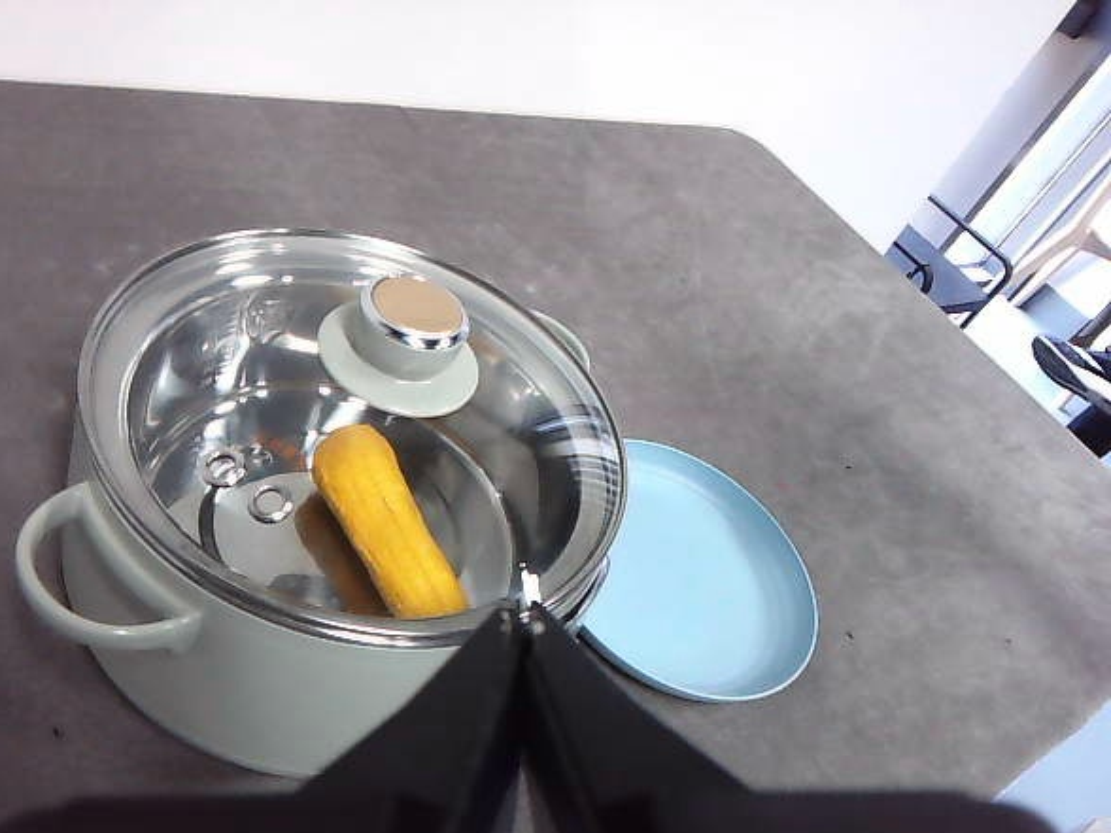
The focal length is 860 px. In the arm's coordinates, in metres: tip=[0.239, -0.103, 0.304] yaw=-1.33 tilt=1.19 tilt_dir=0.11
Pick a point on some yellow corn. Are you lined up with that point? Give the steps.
Yellow corn: at (388, 520)
Where the gripper would land, going straight down: below the image
Offset right in the image ≈ 0.002 m
Offset up in the image ≈ 0.197 m
Image right, in the arm's axes = (cos(yaw), sin(yaw)) = (cos(-1.33), sin(-1.33)) = (0.238, -0.971)
Image up, in the arm's axes = (-sin(yaw), cos(yaw)) = (0.971, 0.238)
Move = offset right * image right + offset up * image up = 0.002 * (0.238, -0.971) + 0.197 * (0.971, 0.238) = (0.192, 0.045) m
Goal = tip + move = (0.239, -0.103) + (0.192, 0.045) = (0.431, -0.058) m
Length of the move = sqrt(0.192^2 + 0.045^2) = 0.197 m
Lined up (within 0.02 m)? 0.197 >= 0.02, so no
